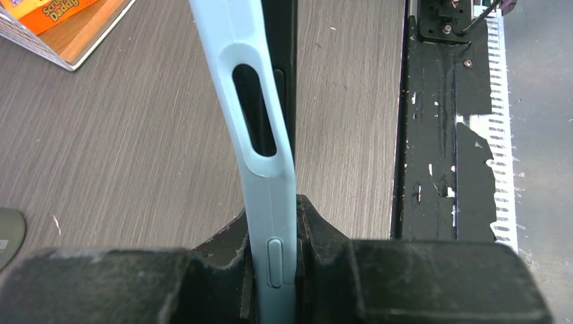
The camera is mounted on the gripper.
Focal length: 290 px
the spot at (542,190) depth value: 0.33 meters
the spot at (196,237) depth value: 0.32 meters
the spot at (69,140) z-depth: 0.36 meters
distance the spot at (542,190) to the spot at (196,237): 0.40 meters
